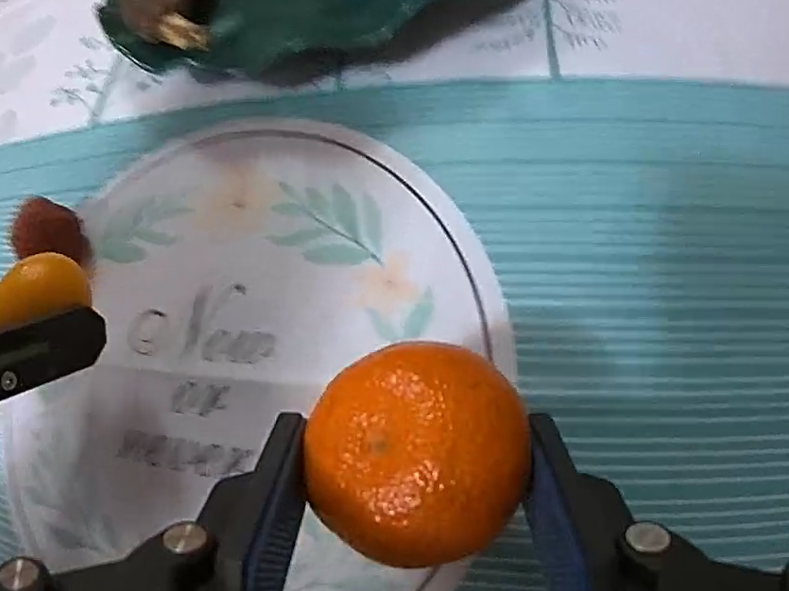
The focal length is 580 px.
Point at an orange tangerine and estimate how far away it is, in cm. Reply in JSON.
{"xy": [416, 448], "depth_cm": 10.1}
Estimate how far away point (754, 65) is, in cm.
17.5
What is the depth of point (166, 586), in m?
0.065
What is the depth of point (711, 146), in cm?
16.7
